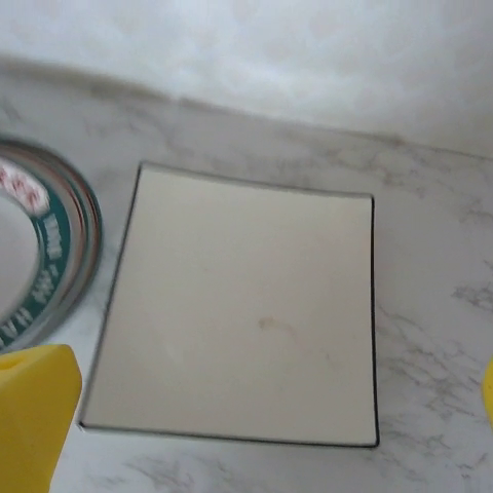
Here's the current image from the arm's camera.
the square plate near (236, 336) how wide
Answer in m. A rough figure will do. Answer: roughly 0.22 m
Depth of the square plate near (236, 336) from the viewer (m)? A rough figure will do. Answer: roughly 0.33 m
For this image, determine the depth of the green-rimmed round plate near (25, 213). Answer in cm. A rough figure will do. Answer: roughly 31 cm
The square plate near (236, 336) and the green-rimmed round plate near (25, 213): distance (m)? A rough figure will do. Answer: roughly 0.19 m
